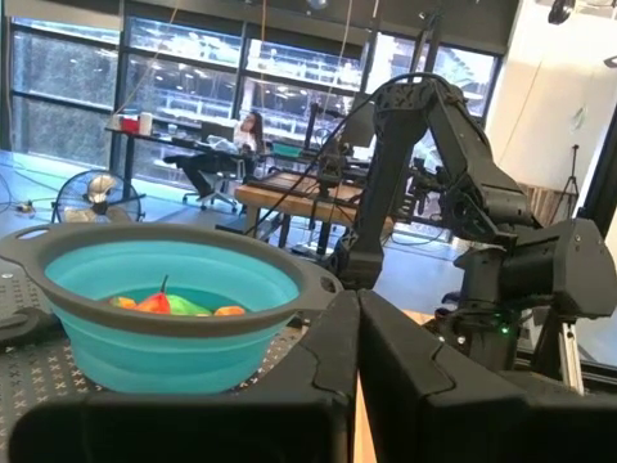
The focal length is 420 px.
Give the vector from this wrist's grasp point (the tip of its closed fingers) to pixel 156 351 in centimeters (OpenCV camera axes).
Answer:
(-10.5, 5.1, 14.0)

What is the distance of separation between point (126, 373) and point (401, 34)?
407.3cm

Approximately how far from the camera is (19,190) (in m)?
3.899

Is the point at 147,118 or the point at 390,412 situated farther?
the point at 147,118

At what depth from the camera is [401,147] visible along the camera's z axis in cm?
60.1

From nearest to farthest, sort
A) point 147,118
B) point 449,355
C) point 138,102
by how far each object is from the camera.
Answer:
1. point 449,355
2. point 147,118
3. point 138,102

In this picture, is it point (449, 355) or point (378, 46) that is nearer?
point (449, 355)

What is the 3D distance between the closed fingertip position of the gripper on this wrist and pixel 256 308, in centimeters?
27.8

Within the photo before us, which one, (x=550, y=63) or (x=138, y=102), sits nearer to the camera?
(x=550, y=63)

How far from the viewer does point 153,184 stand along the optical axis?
3961 mm

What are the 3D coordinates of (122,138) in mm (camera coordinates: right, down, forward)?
(-1780, -894, 4055)

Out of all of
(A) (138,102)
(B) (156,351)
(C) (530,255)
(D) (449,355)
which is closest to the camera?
(D) (449,355)

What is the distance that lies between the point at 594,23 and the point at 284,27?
2785mm

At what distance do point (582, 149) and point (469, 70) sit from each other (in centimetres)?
128.2

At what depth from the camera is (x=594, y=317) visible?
308mm

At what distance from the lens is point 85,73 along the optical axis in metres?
4.406

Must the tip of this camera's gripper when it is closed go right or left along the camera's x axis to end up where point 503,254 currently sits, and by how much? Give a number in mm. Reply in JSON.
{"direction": "right", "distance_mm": 165}

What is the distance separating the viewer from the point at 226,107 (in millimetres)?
4306

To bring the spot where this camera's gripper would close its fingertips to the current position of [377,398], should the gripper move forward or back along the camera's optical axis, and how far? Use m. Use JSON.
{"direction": "back", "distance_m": 0.027}

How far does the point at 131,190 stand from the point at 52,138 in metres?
2.042

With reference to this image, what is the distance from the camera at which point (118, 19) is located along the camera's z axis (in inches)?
167.51

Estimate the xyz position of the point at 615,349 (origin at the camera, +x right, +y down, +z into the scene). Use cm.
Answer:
(214.2, 82.2, 278.9)

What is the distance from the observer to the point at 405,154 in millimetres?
608

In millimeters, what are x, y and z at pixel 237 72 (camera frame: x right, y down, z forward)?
(-709, -1586, 4195)

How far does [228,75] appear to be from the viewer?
423.2 centimetres

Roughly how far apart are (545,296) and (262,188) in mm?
1742

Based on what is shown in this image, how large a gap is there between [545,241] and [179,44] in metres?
4.576
